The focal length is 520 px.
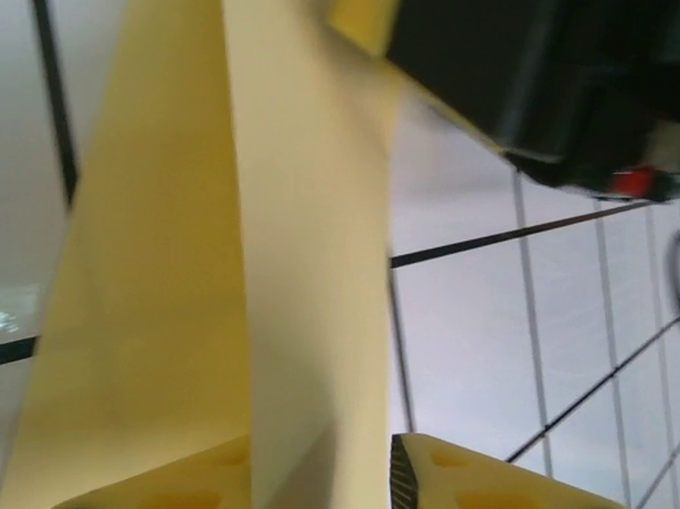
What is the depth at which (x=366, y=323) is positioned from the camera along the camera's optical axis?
0.545ft

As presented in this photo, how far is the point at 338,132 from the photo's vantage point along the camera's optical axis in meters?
0.161

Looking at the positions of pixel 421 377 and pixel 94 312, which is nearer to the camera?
pixel 94 312

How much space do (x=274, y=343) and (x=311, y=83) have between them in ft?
0.255

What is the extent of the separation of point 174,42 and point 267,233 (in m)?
0.053

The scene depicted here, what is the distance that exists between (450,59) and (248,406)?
0.329ft

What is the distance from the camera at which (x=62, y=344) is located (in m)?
0.108

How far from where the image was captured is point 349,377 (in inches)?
6.19

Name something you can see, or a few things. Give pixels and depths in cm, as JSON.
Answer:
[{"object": "paper", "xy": [219, 278], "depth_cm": 13.5}]

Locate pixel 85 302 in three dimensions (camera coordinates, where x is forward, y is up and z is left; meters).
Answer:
(0.112, -0.011, 0.056)

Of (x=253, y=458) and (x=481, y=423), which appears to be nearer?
(x=253, y=458)

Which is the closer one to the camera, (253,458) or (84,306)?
(253,458)

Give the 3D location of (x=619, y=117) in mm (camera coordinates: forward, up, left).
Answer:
(115, 30, -62)

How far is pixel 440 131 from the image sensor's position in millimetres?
208

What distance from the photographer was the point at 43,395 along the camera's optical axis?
0.105m

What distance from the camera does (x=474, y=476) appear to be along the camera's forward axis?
0.231 feet

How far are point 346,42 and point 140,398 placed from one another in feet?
0.407

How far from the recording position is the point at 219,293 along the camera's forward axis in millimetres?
135
